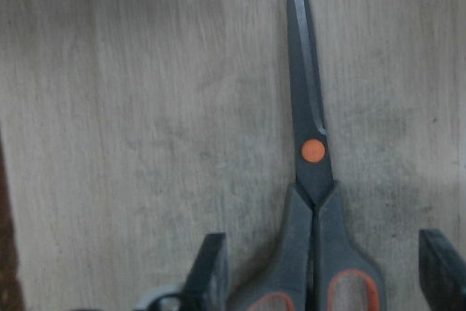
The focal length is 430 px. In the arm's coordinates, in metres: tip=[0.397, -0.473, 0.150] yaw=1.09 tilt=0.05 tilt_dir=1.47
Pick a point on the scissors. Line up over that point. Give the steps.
Scissors: at (316, 247)
Spot straight below the gripper: (315, 226)
Gap right in the picture ≈ 0.000 m
Gap up in the picture ≈ -0.009 m
Picture right, in the arm's axes = (cos(yaw), sin(yaw)) = (cos(1.09), sin(1.09)) = (0.462, 0.887)
Picture up, in the arm's axes = (-sin(yaw), cos(yaw)) = (-0.887, 0.462)
Move = gap right · picture right + gap up · picture up = 0.000 · (0.462, 0.887) + (-0.009) · (-0.887, 0.462) = (0.008, -0.004) m
Goal = tip + move = (0.397, -0.473) + (0.008, -0.004) = (0.405, -0.477) m
Distance to move = √(0.008² + (-0.004)²) = 0.009 m
Already lined up (within 0.02 m)? 0.009 < 0.02, so yes
